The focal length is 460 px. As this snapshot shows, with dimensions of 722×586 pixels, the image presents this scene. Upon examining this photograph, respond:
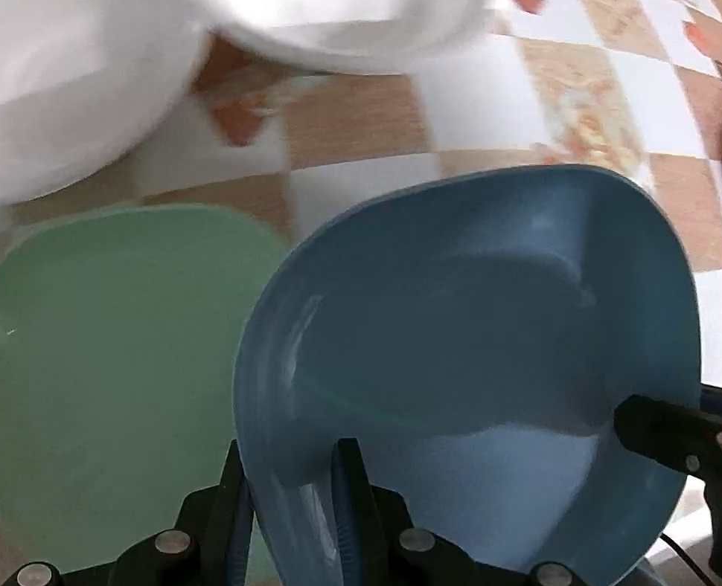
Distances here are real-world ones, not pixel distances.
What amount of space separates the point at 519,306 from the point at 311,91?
15.1 centimetres

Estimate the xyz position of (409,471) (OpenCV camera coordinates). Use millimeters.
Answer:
(16, 55, 135)

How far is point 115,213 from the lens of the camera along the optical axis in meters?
0.194

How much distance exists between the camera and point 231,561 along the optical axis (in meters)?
0.073

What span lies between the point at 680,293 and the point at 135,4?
30.1 centimetres

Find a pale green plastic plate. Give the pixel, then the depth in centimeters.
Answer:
(110, 375), 18.7 centimeters

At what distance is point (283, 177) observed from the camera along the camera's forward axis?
21.3 cm

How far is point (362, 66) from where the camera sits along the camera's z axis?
0.200 m

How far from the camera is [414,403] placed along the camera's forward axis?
13.5 centimetres

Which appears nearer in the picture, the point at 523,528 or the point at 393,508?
the point at 393,508

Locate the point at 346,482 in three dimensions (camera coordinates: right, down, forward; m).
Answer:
(-0.003, 0.042, 0.097)

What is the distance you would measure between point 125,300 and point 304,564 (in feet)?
0.469

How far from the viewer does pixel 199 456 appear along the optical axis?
18.7 centimetres

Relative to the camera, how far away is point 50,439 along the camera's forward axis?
0.587 ft

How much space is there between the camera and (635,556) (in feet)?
0.424

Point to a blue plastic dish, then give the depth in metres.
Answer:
(467, 353), 0.137 metres

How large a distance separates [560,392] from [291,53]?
0.179 metres

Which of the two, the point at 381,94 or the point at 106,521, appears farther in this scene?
the point at 381,94

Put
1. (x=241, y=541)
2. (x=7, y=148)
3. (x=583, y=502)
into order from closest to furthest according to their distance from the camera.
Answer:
(x=241, y=541) < (x=583, y=502) < (x=7, y=148)
